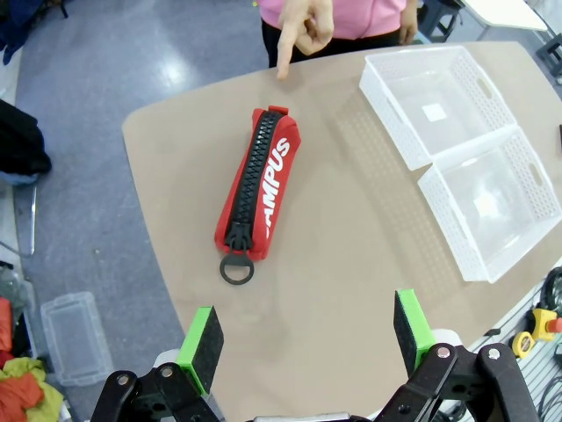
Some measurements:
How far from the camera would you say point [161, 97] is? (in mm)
1549 mm.

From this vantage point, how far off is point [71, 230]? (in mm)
1278 mm.

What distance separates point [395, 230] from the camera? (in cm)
48.8 cm.

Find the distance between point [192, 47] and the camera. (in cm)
168.3 cm.

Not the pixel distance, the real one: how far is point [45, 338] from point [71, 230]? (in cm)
53.6 cm.

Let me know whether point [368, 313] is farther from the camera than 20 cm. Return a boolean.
True

